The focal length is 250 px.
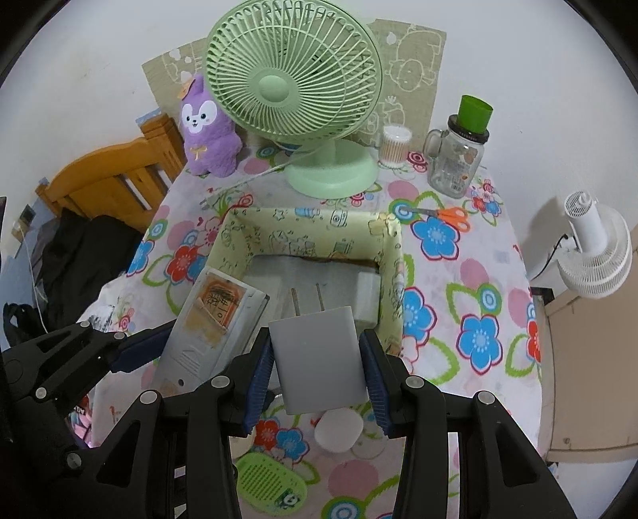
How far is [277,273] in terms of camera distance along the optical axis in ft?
1.074

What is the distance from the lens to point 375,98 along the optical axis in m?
0.214

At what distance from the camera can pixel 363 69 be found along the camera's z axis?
178 millimetres

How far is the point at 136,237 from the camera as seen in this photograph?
0.742m

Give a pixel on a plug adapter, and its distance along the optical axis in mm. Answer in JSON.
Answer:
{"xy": [319, 359], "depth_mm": 102}

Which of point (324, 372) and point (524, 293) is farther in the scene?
point (524, 293)

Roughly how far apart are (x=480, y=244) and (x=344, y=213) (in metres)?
0.255

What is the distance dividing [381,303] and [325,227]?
0.336 feet

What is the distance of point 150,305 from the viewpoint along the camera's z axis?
1.077 ft

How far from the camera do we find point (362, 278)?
0.269 metres

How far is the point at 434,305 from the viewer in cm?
30.0

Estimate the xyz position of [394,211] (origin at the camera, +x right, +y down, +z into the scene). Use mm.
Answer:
(126, -100, 379)

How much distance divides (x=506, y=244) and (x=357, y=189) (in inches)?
11.25

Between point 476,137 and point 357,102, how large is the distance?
0.664 ft

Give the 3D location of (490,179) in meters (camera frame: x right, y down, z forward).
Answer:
(0.381, -0.206, 0.414)

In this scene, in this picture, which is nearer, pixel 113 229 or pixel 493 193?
pixel 493 193

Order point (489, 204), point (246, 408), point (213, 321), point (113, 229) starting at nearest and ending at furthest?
point (246, 408)
point (213, 321)
point (489, 204)
point (113, 229)

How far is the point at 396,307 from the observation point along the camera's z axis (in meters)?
0.203
